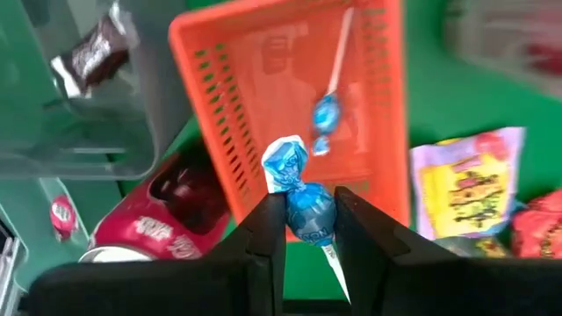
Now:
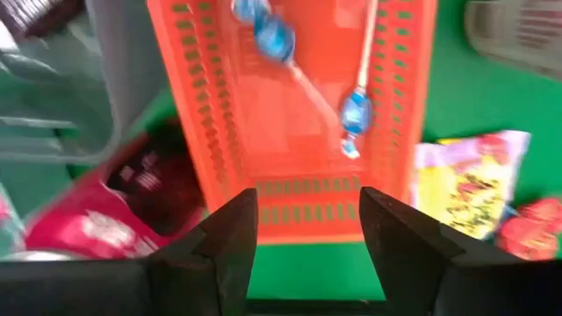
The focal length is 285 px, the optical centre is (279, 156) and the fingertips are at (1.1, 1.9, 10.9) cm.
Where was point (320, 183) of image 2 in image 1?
[332, 188]
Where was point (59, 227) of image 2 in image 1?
[120, 228]
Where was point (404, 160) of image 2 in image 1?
[395, 160]
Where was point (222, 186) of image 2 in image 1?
[244, 194]
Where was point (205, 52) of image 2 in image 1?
[222, 84]
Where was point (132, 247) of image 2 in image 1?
[174, 243]
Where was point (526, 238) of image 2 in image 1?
[539, 230]
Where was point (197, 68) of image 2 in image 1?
[216, 98]
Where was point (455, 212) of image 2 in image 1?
[459, 208]
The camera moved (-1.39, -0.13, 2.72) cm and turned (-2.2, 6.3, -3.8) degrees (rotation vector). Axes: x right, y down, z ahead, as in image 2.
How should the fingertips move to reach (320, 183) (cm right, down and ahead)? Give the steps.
Match in image 1: (332, 188)
Lens distortion: small
Corrected for the turn = (332, 188) rotated by (2.2, -6.3, 3.8) degrees = (298, 179)
Shift in x = 298 − 320 = -22 px
Pixels from centre = 298 − 279 = 19 px
Depth = (focal length × move right − pixels from centre × move ahead) ÷ shift = (285 × (-1.39) − 19 × 2.72) ÷ (-22) = (-396.15 − 51.68) ÷ (-22) = -447.83 ÷ (-22) = 20.4 cm
Right of the camera = (x − centre x) × depth ÷ focal length = (320 − 279) × 20.4 ÷ 285 = 2.9 cm
Down from the camera = (y − centre y) × depth ÷ focal length = (183 − 156) × 20.4 ÷ 285 = 1.9 cm
From the fingertips = (right, down, depth) − fingertips = (2.9, 1.9, 20.4) − (1.1, 1.9, 10.9) = (1.8, 0.0, 9.5) cm
Between the fingers? no
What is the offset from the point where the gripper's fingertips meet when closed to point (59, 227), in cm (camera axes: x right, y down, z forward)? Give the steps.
Match in image 1: (120, 228)
Lens distortion: small
Corrected for the turn = (120, 228) rotated by (2.2, -6.3, 3.8) degrees = (73, 209)
Shift in y = 209 − 227 = -18 px
Pixels from centre = 209 − 156 = 53 px
Depth = (focal length × move down − pixels from centre × move ahead) ÷ shift = (285 × (-0.13) − 53 × 2.72) ÷ (-18) = (-37.05 − 144.16) ÷ (-18) = -181.21 ÷ (-18) = 10.1 cm
Right of the camera = (x − centre x) × depth ÷ focal length = (59 − 279) × 10.1 ÷ 285 = -7.8 cm
Down from the camera = (y − centre y) × depth ÷ focal length = (227 − 156) × 10.1 ÷ 285 = 2.5 cm
From the fingertips = (right, down, depth) − fingertips = (-7.8, 2.5, 10.1) − (1.1, 1.9, 10.9) = (-8.9, 0.6, -0.8) cm
Between the fingers? no
